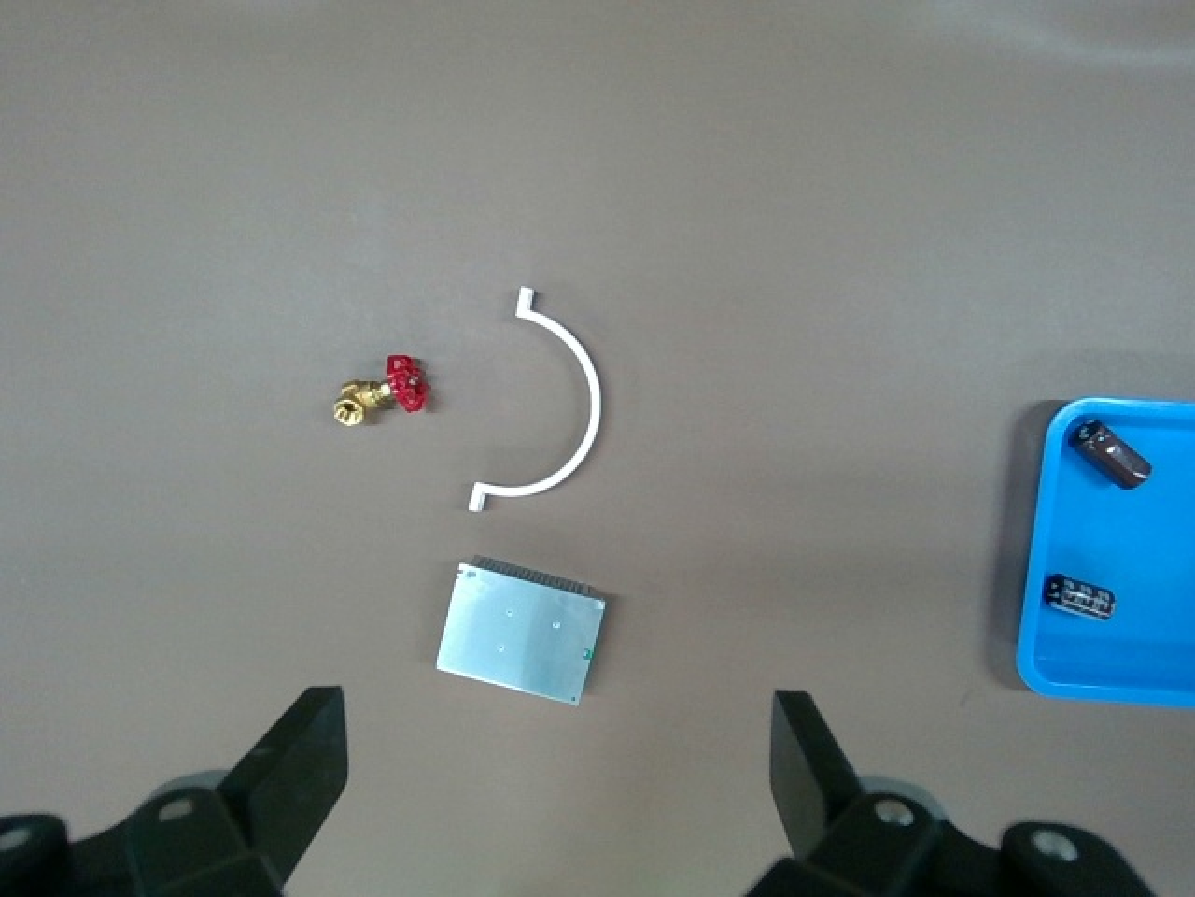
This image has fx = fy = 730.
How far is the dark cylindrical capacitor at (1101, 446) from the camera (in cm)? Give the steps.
Real span ~ 6.9 cm
Edges: (1078, 426), (1141, 481)
Apparent span = sqrt((1141 - 1078)**2 + (481 - 426)**2) = 84 px
Depth = focal length * real span / apparent span = 730 * 6.9 / 84 = 60.0 cm
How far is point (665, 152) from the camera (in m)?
0.617
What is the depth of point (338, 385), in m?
0.645
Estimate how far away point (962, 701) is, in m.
0.661
